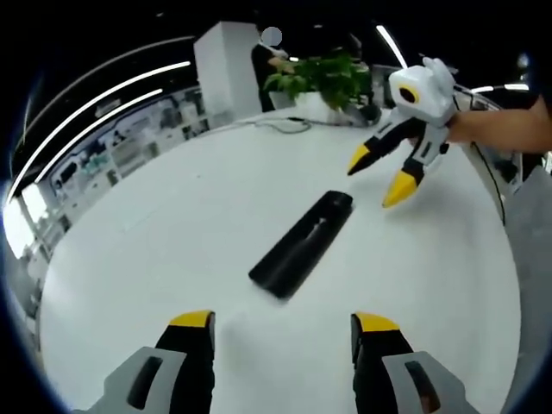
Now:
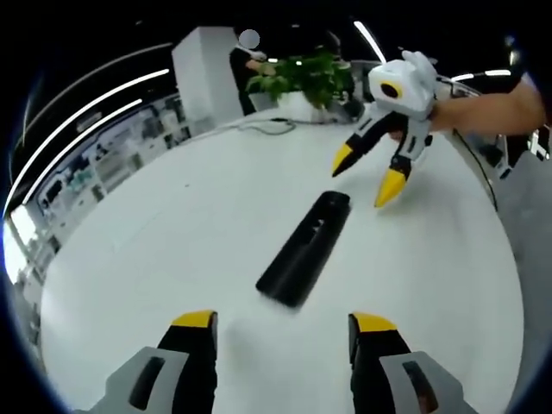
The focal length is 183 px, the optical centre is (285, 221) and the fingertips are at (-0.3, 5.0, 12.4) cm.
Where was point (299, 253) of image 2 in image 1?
[295, 247]
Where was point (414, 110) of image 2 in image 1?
[432, 116]
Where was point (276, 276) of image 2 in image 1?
[270, 268]
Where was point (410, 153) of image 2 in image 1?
[424, 158]
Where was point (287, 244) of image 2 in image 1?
[285, 238]
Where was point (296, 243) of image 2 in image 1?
[294, 238]
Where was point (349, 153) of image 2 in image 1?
[366, 154]
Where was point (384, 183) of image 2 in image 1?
[393, 184]
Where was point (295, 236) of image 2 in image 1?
[293, 232]
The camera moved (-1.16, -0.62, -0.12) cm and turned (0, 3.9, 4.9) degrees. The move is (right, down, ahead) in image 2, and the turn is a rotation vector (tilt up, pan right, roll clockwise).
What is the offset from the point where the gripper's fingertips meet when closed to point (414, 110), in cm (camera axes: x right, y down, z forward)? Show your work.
Match in image 1: (432, 116)
Lens distortion: too large to triangulate
Depth ~ 14.8 cm
Right of the camera ~ 15.5 cm
Down from the camera ~ -13.3 cm
From the fingertips = (right, down, depth) - fingertips = (15.5, -13.3, 14.8) - (-0.3, 5.0, 12.4) = (15.8, -18.3, 2.4) cm
If I closed now, would that point be between the fingertips? no
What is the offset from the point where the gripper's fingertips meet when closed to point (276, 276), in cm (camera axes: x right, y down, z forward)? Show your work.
Match in image 1: (270, 268)
Lens distortion: small
With the camera's turn undone = (270, 268) rotated by (0, -3.9, -4.9) degrees = (262, 270)
Parallax in x = 262 - 276 = -14 px
Pixels from centre = 262 - 285 = -23 px
Depth = (focal length * move right - pixels from centre * move ahead) / parallax = (183 * (-1.16) - (-23) * (-0.12)) / (-14) = (-212.28 - 2.76) / (-14) = -215.04 / (-14) = 15.4 cm
Right of the camera ~ -0.8 cm
Down from the camera ~ 4.8 cm
From the fingertips = (right, down, depth) - fingertips = (-0.8, 4.8, 15.4) - (-0.3, 5.0, 12.4) = (-0.5, -0.2, 3.0) cm
If I closed now, would that point be between the fingertips? no
